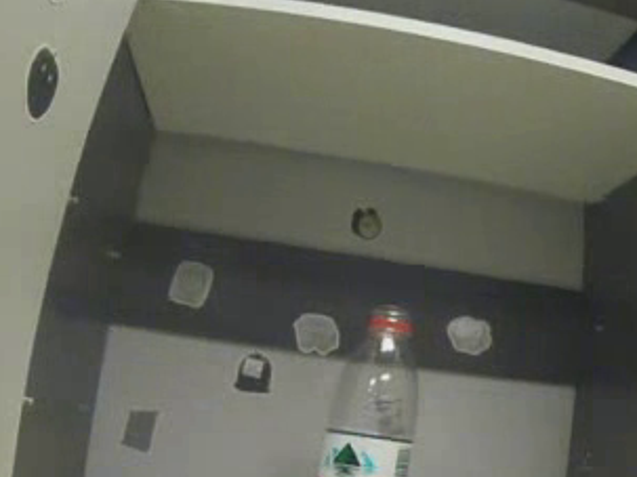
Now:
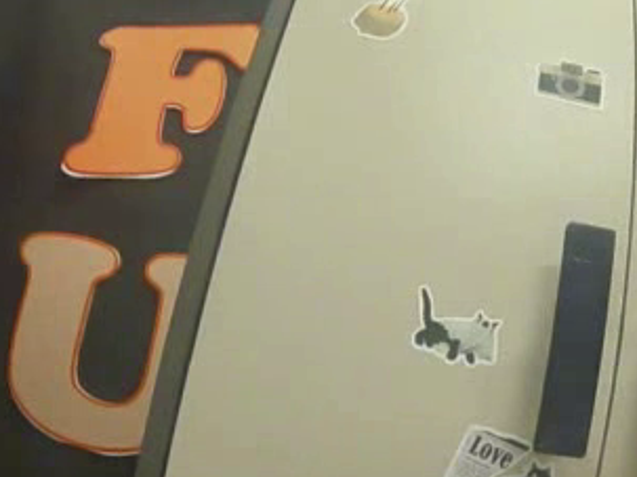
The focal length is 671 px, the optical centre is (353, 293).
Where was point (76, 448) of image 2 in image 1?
out of view
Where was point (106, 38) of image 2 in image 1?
out of view
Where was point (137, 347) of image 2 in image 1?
hidden
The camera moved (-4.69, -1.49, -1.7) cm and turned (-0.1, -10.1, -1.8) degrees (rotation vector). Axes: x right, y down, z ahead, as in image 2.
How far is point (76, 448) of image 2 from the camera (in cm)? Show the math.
Same point in image 1: out of view, so can't triangulate
Depth by eye ≈ 86.2 cm
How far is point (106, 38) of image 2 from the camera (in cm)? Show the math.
Same point in image 1: out of view, so can't triangulate
Depth by eye ≈ 91.1 cm
